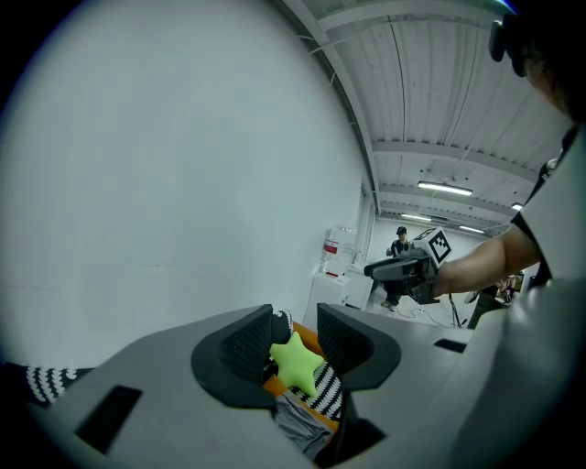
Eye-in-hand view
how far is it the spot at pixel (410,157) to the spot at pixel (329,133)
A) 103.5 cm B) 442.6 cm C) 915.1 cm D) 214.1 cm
D

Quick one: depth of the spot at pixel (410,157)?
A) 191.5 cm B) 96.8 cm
A

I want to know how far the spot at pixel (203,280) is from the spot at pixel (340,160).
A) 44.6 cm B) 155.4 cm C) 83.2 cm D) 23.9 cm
B

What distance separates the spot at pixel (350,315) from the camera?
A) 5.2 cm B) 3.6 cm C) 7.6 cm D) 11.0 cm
C

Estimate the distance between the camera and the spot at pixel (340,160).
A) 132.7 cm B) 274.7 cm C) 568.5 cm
A

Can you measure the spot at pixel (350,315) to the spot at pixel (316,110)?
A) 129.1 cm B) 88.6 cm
A

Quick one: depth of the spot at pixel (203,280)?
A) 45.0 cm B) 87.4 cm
A

